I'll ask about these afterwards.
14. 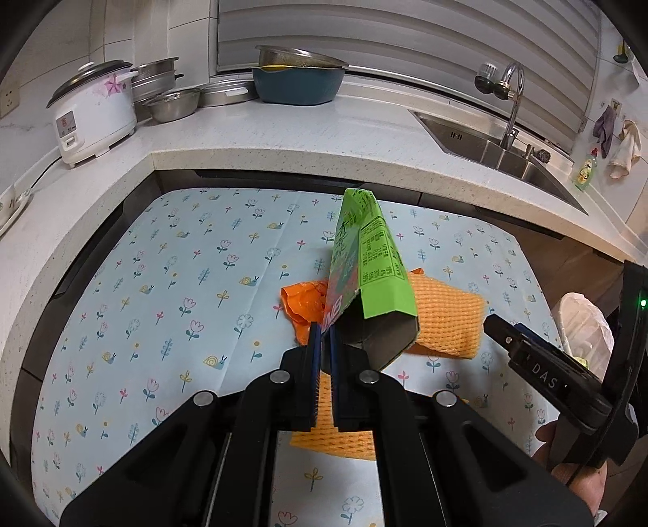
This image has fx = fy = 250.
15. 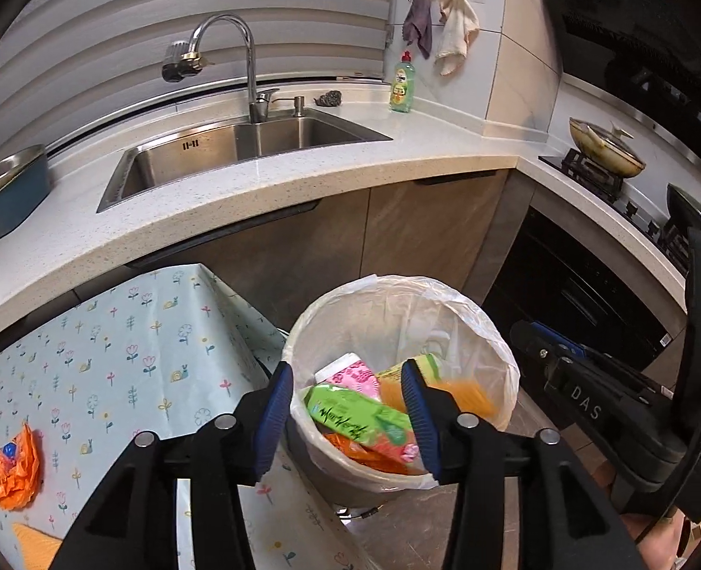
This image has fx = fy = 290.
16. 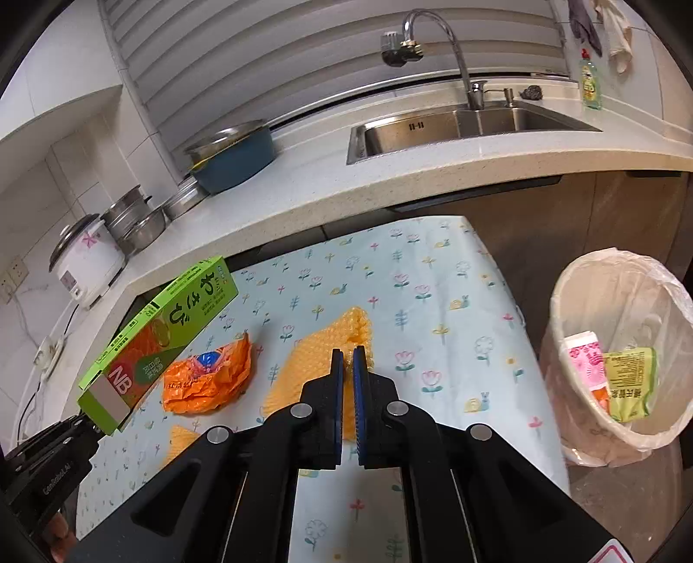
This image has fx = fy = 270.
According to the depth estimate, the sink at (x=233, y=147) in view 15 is 71 centimeters from the camera.
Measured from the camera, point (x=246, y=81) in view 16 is 67 centimeters away.
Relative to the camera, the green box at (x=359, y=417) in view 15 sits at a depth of 28 centimeters.
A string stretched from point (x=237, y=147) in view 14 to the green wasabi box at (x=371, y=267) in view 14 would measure 35 centimeters.
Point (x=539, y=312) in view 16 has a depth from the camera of 53 centimeters.
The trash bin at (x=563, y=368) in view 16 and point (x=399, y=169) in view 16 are 32 centimeters apart.
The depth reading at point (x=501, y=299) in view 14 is 27 centimeters.
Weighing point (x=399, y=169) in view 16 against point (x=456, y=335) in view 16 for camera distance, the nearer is point (x=456, y=335) in view 16.
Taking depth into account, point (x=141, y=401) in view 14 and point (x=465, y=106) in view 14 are 115 centimeters apart.
